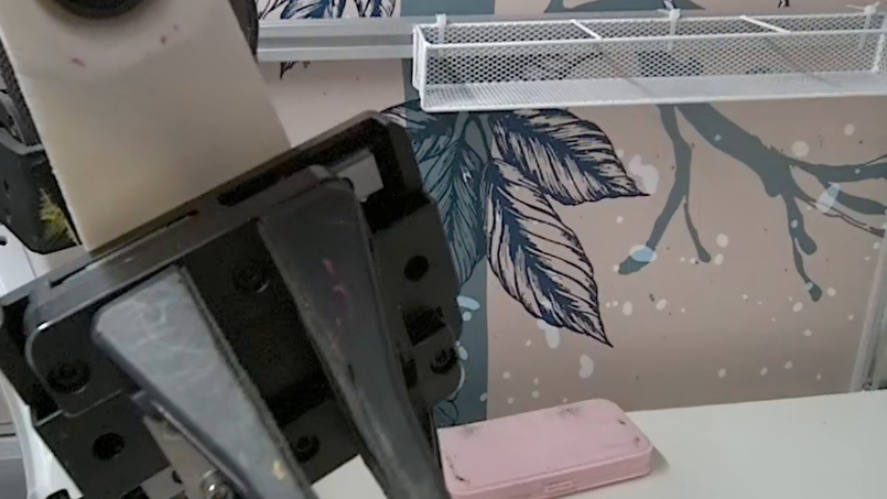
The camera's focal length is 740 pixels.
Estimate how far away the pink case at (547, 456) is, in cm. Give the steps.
Actual span ≈ 8.6 cm
Edge pixels: (538, 409), (555, 496)
Span in the image = √((555 − 538)² + (496 − 409)²) = 89 px
Distance from the camera = focal length × actual span ÷ span in the image = 740 × 8.6 ÷ 89 = 71.5 cm
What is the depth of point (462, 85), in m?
0.650
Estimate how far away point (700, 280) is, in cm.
81.4
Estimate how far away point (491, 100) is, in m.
0.643
